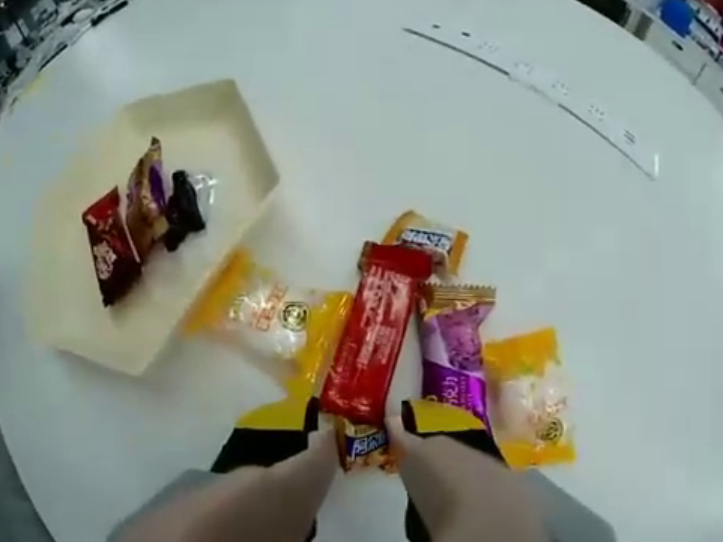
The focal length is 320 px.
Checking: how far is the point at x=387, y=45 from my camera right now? 253 mm.
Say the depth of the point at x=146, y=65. 274 mm.
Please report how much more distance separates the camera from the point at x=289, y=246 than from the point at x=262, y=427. 70 mm.
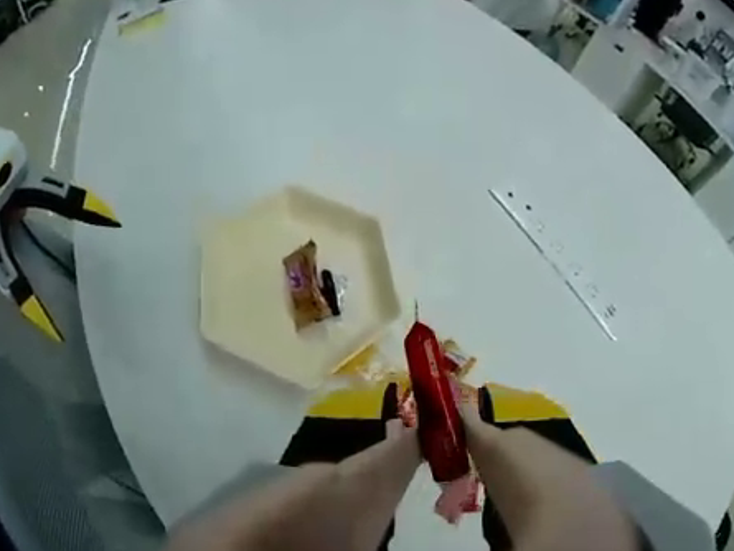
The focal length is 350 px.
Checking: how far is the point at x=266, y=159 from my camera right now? 440 mm.
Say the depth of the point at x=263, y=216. 382 mm.
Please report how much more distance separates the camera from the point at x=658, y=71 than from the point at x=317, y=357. 975 mm.
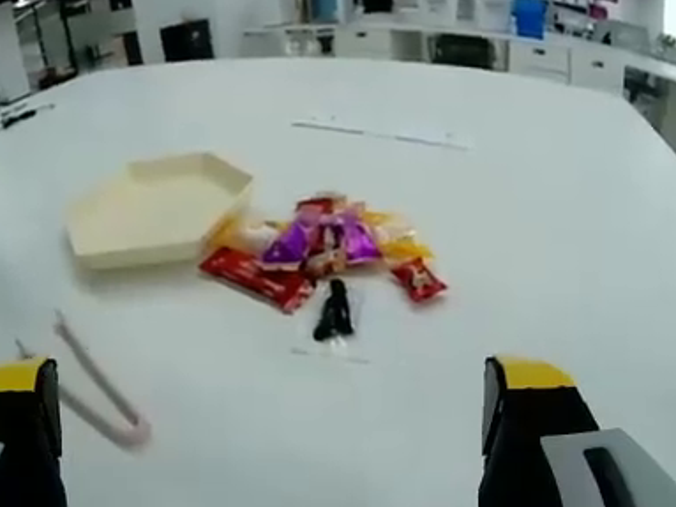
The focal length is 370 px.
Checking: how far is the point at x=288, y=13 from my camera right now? 2367 mm.
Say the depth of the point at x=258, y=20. 2597 mm.
